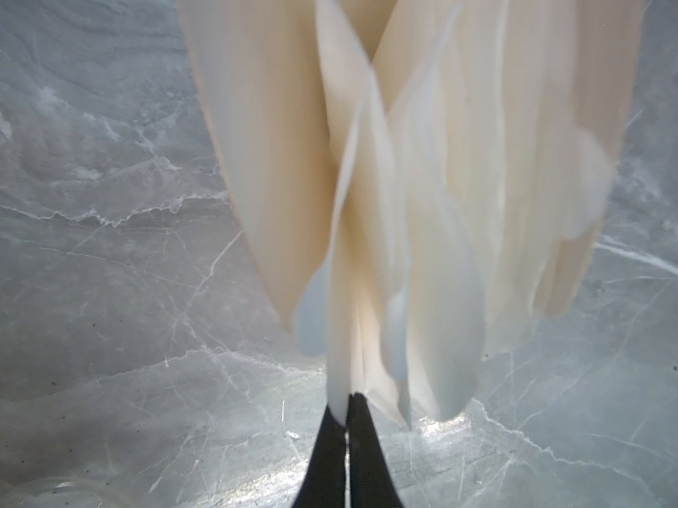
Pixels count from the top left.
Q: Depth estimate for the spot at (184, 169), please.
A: 16.1 centimeters
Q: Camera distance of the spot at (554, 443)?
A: 15.8 centimeters
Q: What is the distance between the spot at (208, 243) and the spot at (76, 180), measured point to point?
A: 8.1 centimeters
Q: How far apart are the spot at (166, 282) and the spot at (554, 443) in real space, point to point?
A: 23.5 centimeters
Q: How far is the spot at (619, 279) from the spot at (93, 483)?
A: 31.9 centimeters
